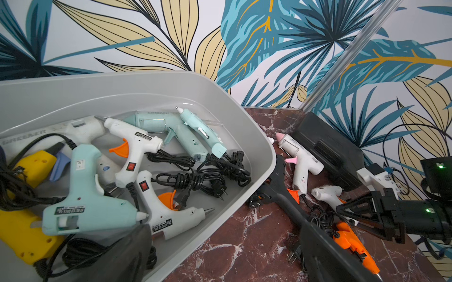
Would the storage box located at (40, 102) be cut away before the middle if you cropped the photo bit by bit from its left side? yes
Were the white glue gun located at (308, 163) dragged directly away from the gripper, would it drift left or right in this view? right
